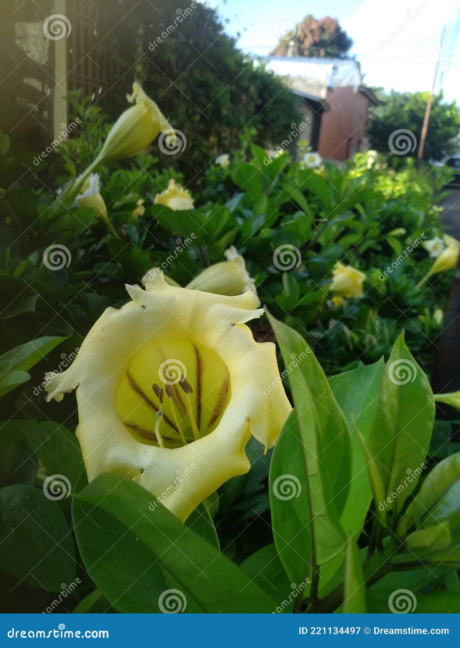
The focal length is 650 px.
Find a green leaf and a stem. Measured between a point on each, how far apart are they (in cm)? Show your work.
Green leaf: pixel (314, 451), depth ≈ 42.1 cm
Stem: pixel (370, 579), depth ≈ 43.1 cm
Difference in the image plane ≈ 9.5 cm
Depth difference = 43.1 - 42.1 = 1.0 cm
Straight-line distance = √(difference in the image plane² + depth difference²) = √(9.5² + 1.0²) = 9.6 cm
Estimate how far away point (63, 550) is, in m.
0.469
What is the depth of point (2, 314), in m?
0.553
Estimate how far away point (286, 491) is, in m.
0.444
